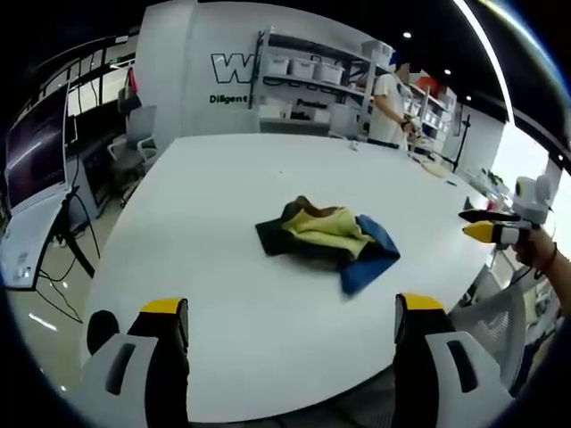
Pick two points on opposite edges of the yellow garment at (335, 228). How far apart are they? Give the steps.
Actual size ≈ 15.0 cm
Endpoints: (296, 214), (372, 241)
Size in pixels = √((372 - 296)² + (241 - 214)²) = 81 px
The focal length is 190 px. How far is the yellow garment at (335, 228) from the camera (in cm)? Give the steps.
Depth = focal length · actual size / size in pixels = 190 · 15.0 / 81 = 35.2 cm
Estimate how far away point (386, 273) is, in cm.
31.6
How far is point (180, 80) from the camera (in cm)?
162.1
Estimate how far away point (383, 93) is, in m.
1.147
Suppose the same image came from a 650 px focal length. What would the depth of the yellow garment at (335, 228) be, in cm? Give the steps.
Depth = focal length · actual size / size in pixels = 650 · 15.0 / 81 = 120.4 cm
